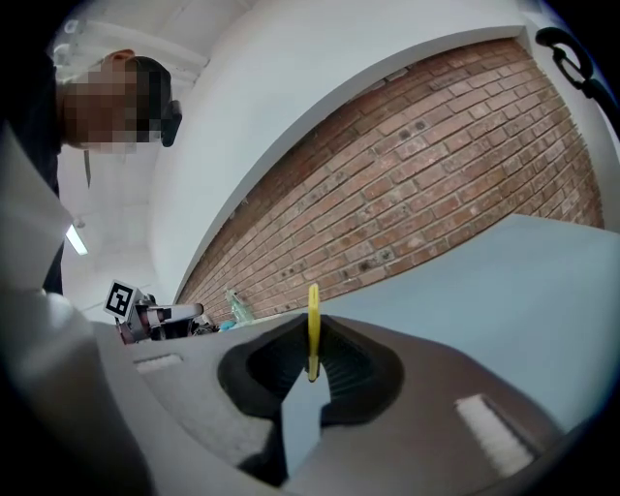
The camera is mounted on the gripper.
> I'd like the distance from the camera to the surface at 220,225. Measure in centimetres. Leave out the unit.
79.4
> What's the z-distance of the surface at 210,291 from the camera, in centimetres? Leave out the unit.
121.2
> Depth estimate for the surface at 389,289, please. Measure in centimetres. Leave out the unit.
46.5
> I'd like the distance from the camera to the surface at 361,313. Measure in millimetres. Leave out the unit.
432
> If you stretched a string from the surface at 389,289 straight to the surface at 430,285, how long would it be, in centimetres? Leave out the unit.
14.3
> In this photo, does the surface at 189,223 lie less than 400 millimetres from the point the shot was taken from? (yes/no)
no
